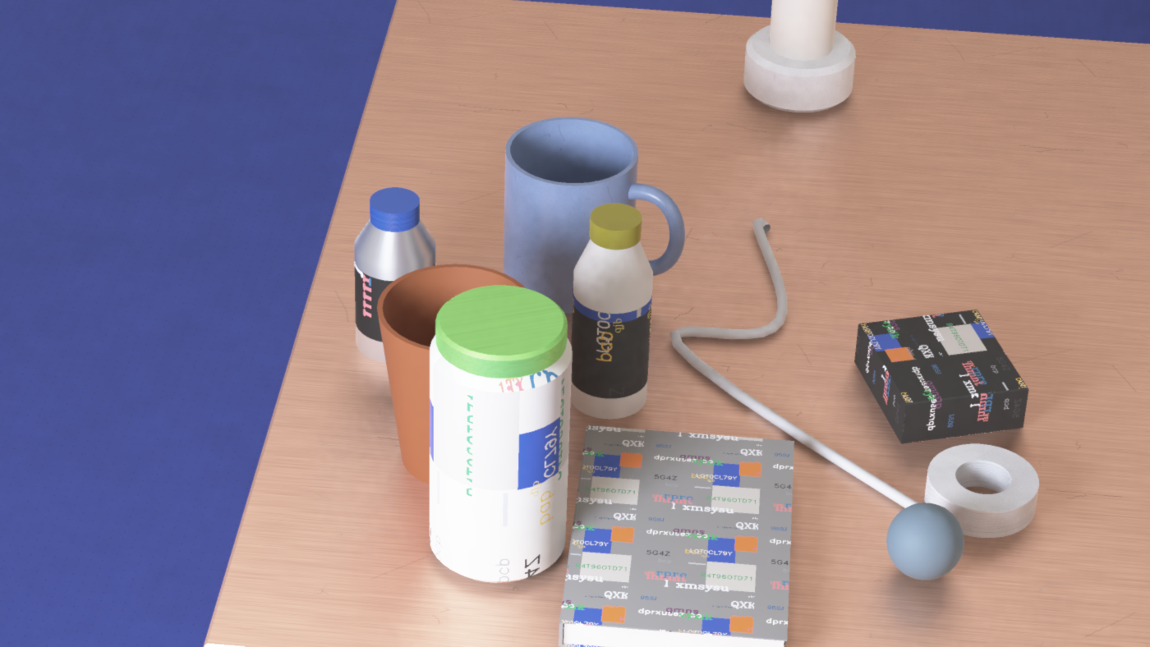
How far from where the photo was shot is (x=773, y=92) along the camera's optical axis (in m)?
1.995

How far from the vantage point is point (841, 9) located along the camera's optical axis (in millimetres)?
3626

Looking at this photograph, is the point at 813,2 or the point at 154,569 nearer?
the point at 813,2

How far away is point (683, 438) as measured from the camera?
65.10 inches

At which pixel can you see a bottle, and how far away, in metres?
[611, 316], 1.655 metres

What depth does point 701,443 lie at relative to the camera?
165.0cm

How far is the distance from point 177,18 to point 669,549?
2.120 meters

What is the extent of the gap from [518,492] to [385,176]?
44.3 centimetres

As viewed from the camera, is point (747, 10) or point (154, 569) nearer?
point (154, 569)

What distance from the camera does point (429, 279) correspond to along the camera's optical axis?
163.7 centimetres

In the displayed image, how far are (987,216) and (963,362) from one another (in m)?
0.219

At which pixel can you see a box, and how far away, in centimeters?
(940, 376), 169.1 centimeters

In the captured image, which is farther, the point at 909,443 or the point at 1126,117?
the point at 1126,117

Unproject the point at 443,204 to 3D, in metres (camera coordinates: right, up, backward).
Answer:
(-0.087, 0.079, -1.889)

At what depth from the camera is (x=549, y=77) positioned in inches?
80.03

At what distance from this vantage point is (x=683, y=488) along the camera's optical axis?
1615 mm

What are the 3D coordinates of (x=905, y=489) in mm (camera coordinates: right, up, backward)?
(191, -96, -1648)

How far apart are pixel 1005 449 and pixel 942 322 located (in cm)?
11.7

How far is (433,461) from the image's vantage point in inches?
60.78
